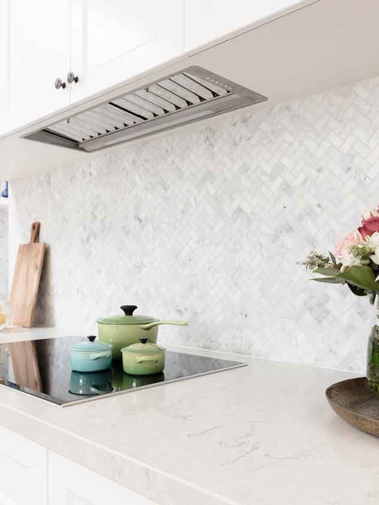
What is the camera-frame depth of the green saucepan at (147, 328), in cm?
130.8
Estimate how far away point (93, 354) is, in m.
1.148
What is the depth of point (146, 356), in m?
1.113
